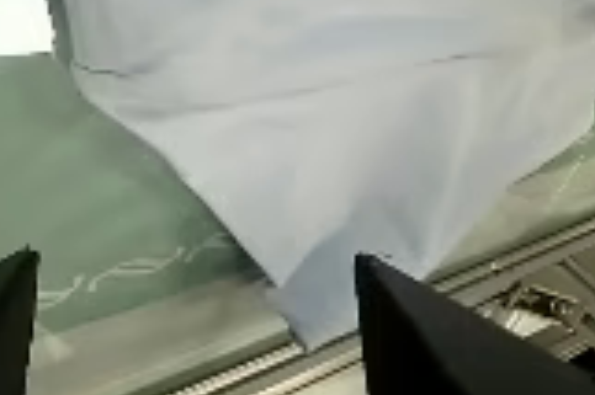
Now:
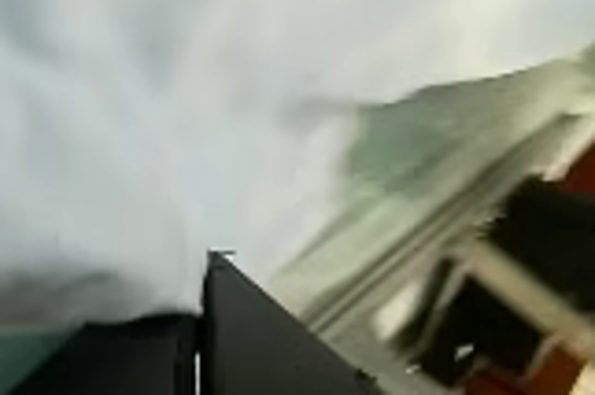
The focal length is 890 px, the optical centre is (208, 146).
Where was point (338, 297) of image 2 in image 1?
[569, 223]
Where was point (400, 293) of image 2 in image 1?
out of view
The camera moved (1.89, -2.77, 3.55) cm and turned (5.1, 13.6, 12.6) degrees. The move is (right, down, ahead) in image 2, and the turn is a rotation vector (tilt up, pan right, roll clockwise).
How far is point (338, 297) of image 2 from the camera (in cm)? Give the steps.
Same point in image 1: (569, 223)
Lens distortion: small
With the camera's turn undone = (569, 223) rotated by (-5.1, -13.6, -12.6) degrees = (360, 242)
Parallax in y = 242 - 297 = -55 px
Pixels from centre = 242 - 146 = 96 px
Depth = (focal length * move down - pixels from centre * move ahead) / parallax = (890 * (-2.77) - 96 * 3.55) / (-55) = (-2465.3 - 340.8) / (-55) = -2806.1 / (-55) = 51.0 cm
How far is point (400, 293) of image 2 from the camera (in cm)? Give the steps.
Same point in image 1: out of view, so can't triangulate
Depth ~ 62.5 cm
